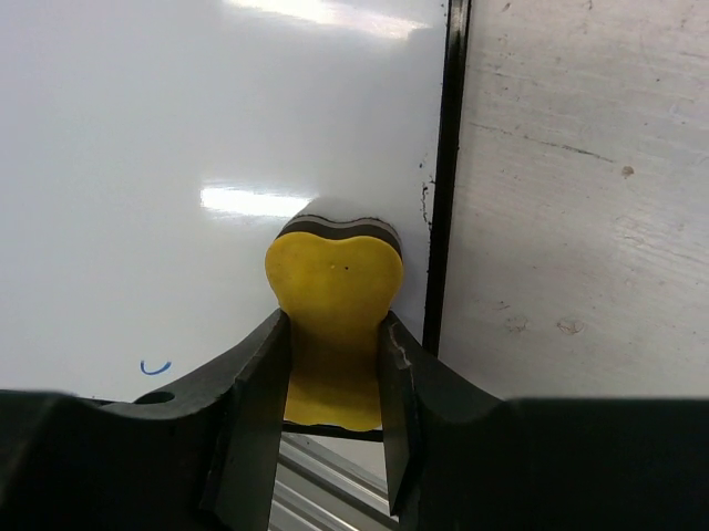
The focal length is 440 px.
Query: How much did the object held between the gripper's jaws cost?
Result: I can't tell its price from the photo.
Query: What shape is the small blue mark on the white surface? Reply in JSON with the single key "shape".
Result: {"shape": "curved, like a shallow U"}
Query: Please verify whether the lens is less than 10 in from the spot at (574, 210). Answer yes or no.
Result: Yes
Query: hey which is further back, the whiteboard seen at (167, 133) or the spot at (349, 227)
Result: The whiteboard seen at (167, 133) is farther.
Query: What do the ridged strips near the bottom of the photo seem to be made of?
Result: They seem to be made of a silvery metal, perhaps aluminium.
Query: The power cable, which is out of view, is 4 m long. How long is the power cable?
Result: 4 m
